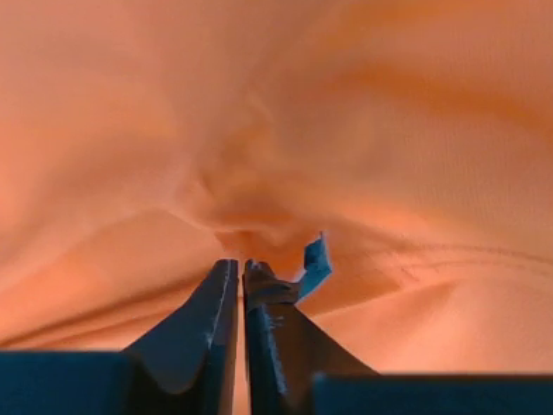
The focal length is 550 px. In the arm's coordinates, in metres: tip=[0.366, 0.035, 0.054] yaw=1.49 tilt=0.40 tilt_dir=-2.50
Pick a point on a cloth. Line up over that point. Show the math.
Cloth: pixel (86, 86)
Going straight down, the gripper lands at: (275, 195)
Offset right in the picture ≈ -0.064 m
Offset up in the picture ≈ 0.031 m
Picture right, in the arm's axes = (cos(yaw), sin(yaw)) = (cos(1.49), sin(1.49)) = (0.081, 0.997)
Picture up, in the arm's axes = (-sin(yaw), cos(yaw)) = (-0.997, 0.081)
Move = offset right * picture right + offset up * picture up = -0.064 * (0.081, 0.997) + 0.031 * (-0.997, 0.081) = (-0.036, -0.061) m
New position = tip + move = (0.366, 0.035) + (-0.036, -0.061) = (0.330, -0.026) m
Length of the move = sqrt((-0.036)^2 + (-0.061)^2) = 0.071 m
Already lined up (within 0.02 m)? 0.071 >= 0.02, so no
